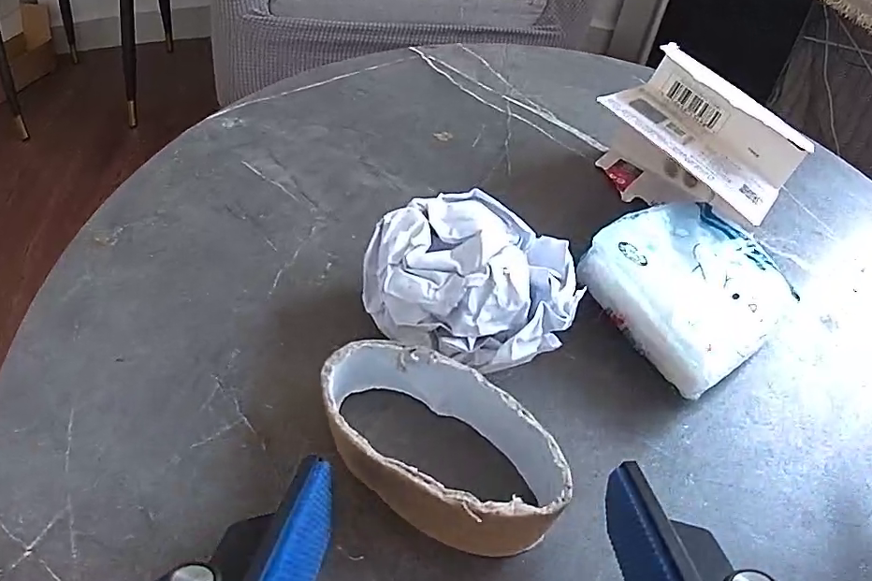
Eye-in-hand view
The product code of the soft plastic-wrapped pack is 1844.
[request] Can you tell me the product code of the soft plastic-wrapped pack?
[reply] It's 1844.
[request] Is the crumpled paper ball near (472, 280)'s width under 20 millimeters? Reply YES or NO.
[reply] NO
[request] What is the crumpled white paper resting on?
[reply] The crumpled white paper is resting on the grey table.
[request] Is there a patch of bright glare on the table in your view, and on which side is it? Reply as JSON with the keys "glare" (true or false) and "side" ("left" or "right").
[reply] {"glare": true, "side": "right"}
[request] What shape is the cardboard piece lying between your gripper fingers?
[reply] It is an open, oval ring.
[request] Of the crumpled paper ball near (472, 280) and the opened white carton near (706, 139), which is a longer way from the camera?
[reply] The opened white carton
